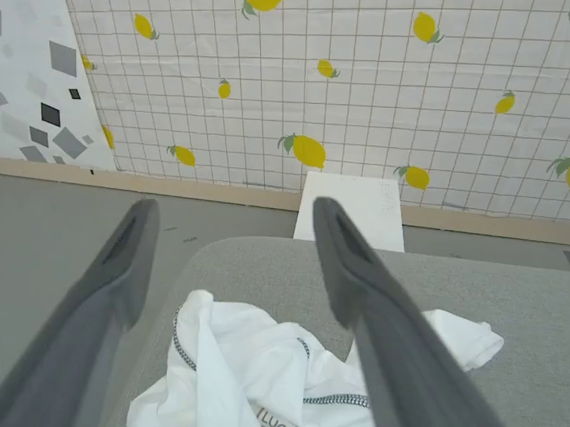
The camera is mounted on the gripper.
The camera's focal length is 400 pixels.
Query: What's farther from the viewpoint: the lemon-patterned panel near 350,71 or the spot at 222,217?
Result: the spot at 222,217
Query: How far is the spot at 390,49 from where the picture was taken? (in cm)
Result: 80.8 centimeters
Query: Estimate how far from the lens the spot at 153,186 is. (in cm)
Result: 115.2 centimeters
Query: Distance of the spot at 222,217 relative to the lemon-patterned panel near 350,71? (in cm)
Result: 52.0 centimeters
